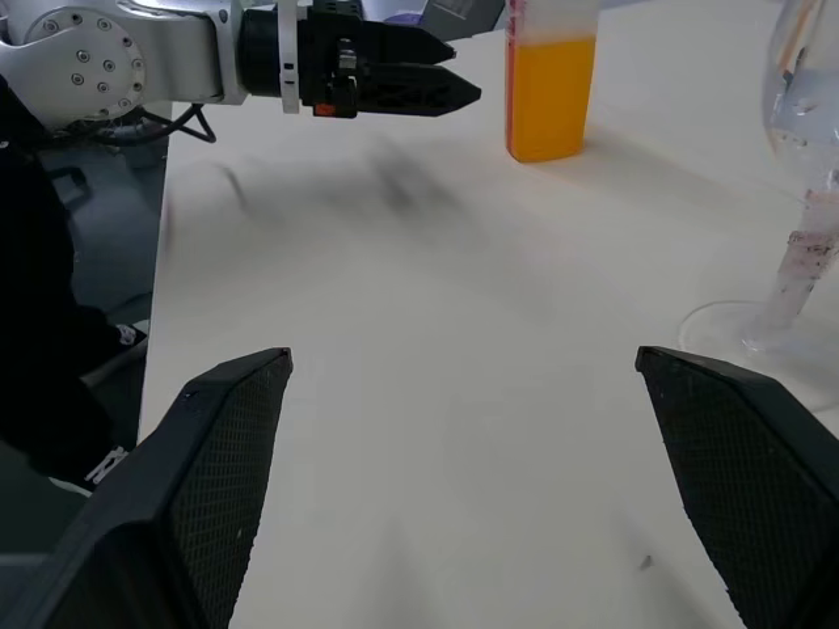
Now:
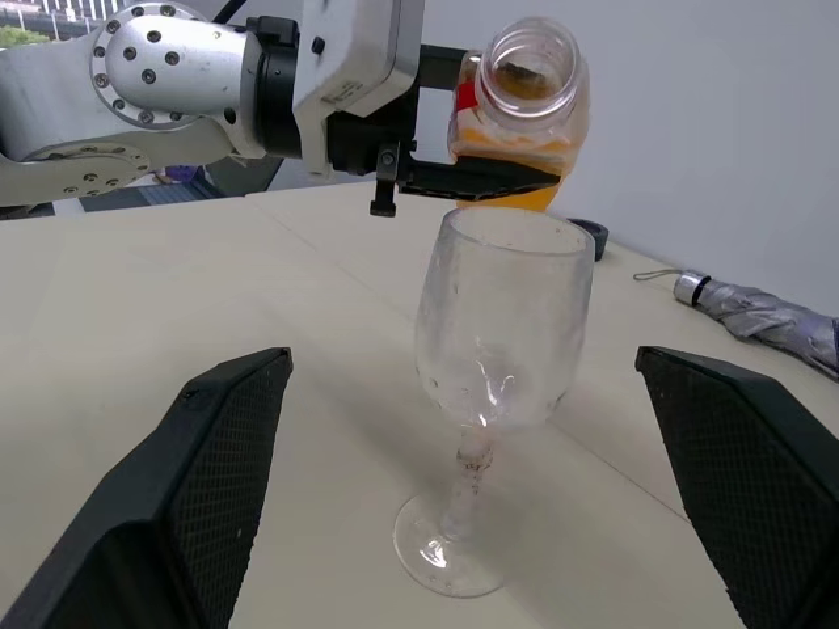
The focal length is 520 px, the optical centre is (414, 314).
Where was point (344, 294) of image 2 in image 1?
[590, 115]
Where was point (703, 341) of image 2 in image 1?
out of view
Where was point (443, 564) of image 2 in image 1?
hidden
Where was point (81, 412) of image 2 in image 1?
[339, 218]
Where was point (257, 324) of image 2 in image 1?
[497, 145]
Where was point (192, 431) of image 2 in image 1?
on the gripper
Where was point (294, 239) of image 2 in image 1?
hidden
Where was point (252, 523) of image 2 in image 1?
on the gripper
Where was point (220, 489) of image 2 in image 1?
on the gripper
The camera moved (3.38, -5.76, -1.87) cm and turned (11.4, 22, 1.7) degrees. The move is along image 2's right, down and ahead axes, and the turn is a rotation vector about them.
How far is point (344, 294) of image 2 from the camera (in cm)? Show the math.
Match in image 1: (590, 115)
Lens distortion: small
Corrected for the turn = (590, 115) rotated by (-11.4, -22, -1.7) degrees = (376, 232)
Parallax in y = 232 - 294 = -62 px
Pixels from centre = 232 - 314 = -82 px
Depth = (focal length * move down - pixels from centre * move ahead) / parallax = (520 * (-5.76) - (-82) * (-1.87)) / (-62) = (-2995.2 - 153.34) / (-62) = -3148.54 / (-62) = 50.8 cm
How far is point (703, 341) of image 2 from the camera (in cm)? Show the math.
Match in image 1: out of view, so can't triangulate
Estimated depth: about 49.3 cm
